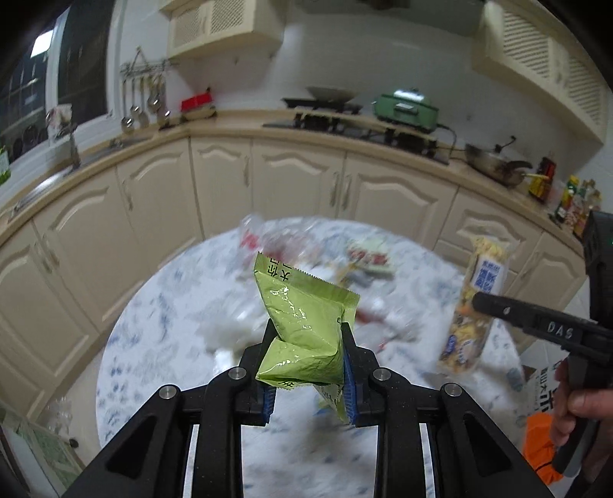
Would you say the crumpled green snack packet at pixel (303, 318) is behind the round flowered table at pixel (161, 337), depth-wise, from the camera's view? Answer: No.
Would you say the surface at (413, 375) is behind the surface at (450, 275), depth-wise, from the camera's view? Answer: No.
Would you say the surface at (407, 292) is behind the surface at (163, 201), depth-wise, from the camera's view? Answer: No.
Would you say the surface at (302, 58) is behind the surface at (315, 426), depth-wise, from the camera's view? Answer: Yes.
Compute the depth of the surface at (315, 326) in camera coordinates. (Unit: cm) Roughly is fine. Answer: Around 11 centimeters.
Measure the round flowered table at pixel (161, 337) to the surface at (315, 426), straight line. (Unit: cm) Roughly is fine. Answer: Around 23 centimeters.
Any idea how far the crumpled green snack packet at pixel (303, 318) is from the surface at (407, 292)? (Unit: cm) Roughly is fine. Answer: Around 33 centimeters.
